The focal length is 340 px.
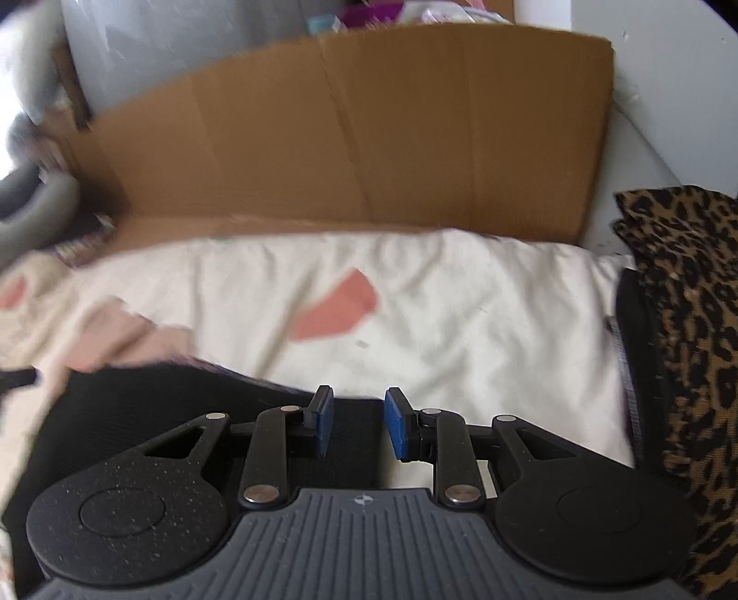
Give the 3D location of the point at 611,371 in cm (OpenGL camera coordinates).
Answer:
(17.2, -4.1, -19.1)

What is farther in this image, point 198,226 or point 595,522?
point 198,226

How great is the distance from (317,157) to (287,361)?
207 mm

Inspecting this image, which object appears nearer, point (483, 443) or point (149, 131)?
point (483, 443)

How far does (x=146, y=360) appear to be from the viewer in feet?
0.854

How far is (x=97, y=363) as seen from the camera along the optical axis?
0.264m

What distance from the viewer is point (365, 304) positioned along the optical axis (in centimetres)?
27.1

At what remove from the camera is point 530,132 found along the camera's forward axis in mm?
223

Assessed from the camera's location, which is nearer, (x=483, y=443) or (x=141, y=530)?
(x=141, y=530)

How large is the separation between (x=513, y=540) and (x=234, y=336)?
261 mm

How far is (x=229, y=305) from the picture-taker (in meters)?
0.292

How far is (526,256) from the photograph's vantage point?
262mm

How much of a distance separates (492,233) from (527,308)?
0.117 metres

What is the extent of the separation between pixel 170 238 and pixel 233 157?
0.561 feet

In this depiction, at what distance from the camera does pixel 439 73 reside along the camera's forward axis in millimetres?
210

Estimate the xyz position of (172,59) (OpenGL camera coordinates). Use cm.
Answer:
(-25.9, 34.2, -31.3)

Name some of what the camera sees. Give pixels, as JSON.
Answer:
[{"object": "black garment", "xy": [162, 397]}]

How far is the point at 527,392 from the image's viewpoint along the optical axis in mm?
199
